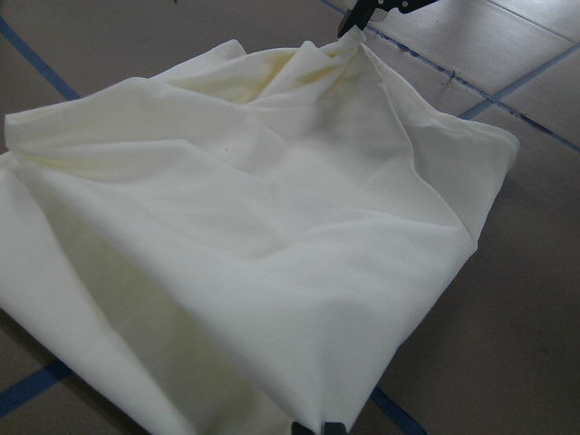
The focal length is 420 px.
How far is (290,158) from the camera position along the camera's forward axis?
31.0 cm

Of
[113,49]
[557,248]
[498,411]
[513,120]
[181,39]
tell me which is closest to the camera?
[498,411]

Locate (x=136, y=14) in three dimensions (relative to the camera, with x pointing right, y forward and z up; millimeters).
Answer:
(-165, 451, 220)

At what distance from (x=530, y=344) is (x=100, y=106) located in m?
0.300

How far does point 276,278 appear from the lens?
198 mm

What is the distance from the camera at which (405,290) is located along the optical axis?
0.212 metres

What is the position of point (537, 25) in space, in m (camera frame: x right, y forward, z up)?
(0.448, 0.758, 0.351)

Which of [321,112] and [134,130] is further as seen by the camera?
[321,112]

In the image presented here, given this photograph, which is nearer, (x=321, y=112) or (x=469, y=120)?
(x=321, y=112)

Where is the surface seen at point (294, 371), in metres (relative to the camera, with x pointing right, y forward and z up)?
(0.002, 0.162, -0.058)

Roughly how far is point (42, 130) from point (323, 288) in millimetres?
184

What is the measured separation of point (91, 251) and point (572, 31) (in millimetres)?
933

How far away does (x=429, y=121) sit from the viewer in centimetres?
35.4

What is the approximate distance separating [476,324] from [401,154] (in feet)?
0.463

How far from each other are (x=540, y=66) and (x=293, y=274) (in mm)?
601

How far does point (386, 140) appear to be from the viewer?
34.1cm

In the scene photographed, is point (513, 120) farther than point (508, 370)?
Yes

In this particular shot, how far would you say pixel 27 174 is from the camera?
0.242m

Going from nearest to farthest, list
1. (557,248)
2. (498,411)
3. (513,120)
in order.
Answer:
(498,411)
(557,248)
(513,120)

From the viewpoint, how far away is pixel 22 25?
1.272ft

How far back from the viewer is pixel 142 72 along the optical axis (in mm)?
375

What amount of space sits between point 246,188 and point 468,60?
0.450 meters

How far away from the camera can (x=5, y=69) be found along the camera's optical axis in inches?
13.25
